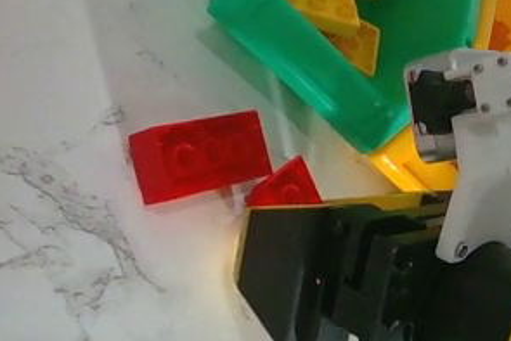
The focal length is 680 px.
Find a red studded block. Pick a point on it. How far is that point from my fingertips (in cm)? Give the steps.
Where the fingertips would meet: pixel (167, 328), depth ~ 9.5 cm
Red studded block: pixel (200, 154), depth ~ 29.6 cm
Ahead = object depth - fingertip depth = 29.6 - 9.5 = 20.1 cm
Right of the fingertips ~ 1.6 cm
Down from the fingertips ~ -1.3 cm
Distance = sqrt(ahead**2 + right**2 + down**2) = sqrt(20.1**2 + 1.6**2 + (-1.3)**2) = 20.2 cm
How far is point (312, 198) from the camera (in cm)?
32.0
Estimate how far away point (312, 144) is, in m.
0.38
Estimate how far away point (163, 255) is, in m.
0.30
